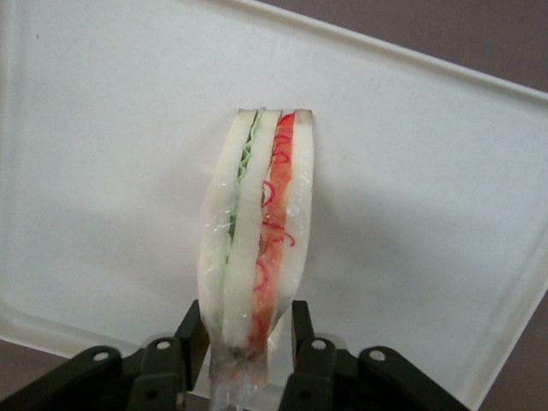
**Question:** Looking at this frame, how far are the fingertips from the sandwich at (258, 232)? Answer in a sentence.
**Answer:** That's about 0.05 m.

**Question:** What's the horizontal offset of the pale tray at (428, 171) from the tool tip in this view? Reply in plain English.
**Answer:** 0.11 m to the right to line up with the pale tray.

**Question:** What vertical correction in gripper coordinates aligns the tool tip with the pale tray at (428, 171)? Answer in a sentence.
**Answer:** In gripper coordinates, the vertical correction needed to align with the pale tray at (428, 171) is 0.07 m up.

